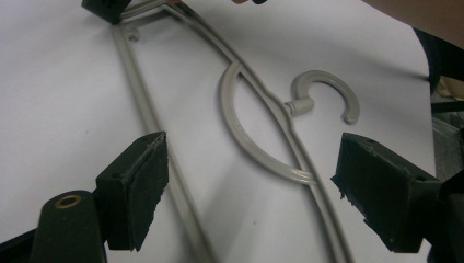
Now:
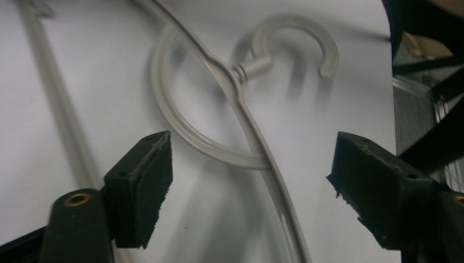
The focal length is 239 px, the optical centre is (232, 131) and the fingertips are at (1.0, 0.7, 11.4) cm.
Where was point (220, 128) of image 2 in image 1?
[278, 149]
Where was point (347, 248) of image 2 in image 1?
out of view
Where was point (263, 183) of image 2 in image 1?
[313, 197]
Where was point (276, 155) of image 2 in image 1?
[321, 174]
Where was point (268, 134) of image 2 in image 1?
[316, 157]
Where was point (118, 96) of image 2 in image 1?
[195, 113]
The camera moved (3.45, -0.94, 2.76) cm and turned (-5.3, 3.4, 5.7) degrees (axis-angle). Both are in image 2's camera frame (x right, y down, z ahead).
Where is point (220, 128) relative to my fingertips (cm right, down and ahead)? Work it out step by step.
Same point in image 1: (278, 149)
Lens distortion: small
Corrected for the turn = (278, 149) rotated by (5.3, -3.4, -5.7) degrees = (264, 123)
Shift in x = 264 − 220 = 44 px
Pixels from centre = 264 − 232 = 32 px
Depth = (focal length × move right − pixels from centre × move ahead) / shift = (239 × 3.45 − 32 × 2.76) / 44 = (824.55 − 88.32) / 44 = 736.23 / 44 = 16.7 cm
Right of the camera = (x − centre x) × depth / focal length = (220 − 232) × 16.7 / 239 = -0.8 cm
Down from the camera = (y − centre y) × depth / focal length = (128 − 131) × 16.7 / 239 = -0.2 cm
Offset = (right, down, depth) − fingertips = (-0.8, -0.2, 16.7) − (1.0, 0.7, 11.4) = (-1.8, -0.9, 5.3) cm
Would closing now pinch that exact spot? no
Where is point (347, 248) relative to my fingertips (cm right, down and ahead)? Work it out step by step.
Same point in image 1: out of view, so can't triangulate
Estimated depth ≈ 14.4 cm
Right of the camera = (x − centre x) × depth / focal length = (347 − 232) × 14.4 / 239 = 6.9 cm
Down from the camera = (y − centre y) × depth / focal length = (248 − 131) × 14.4 / 239 = 7.0 cm
Offset = (right, down, depth) − fingertips = (6.9, 7.0, 14.4) − (1.0, 0.7, 11.4) = (5.9, 6.3, 3.0) cm
Would closing now pinch that exact spot? no
